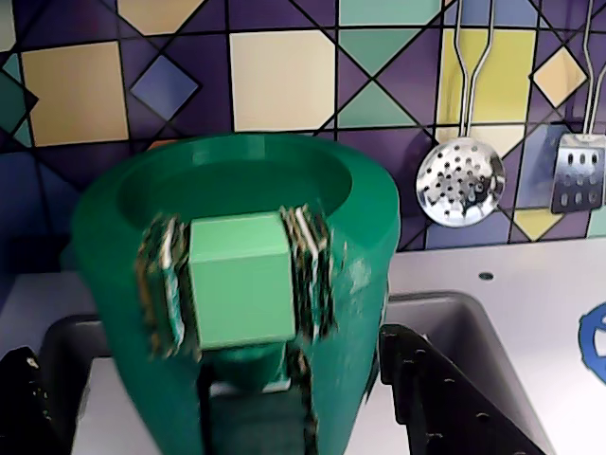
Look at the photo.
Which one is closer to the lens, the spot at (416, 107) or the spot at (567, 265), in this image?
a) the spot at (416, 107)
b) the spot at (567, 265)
a
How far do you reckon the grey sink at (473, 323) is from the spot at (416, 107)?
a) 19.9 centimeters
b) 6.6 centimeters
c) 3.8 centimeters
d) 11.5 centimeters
d
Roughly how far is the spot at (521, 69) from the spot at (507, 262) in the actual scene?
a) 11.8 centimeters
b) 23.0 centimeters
a
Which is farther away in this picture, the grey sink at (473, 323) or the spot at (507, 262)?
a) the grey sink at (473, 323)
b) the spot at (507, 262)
b
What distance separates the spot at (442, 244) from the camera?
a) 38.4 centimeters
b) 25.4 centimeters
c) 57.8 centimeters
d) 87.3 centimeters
a
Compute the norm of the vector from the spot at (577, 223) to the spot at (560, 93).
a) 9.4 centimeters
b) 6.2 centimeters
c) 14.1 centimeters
a
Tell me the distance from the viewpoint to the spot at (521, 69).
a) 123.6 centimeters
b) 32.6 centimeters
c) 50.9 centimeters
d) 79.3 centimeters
b
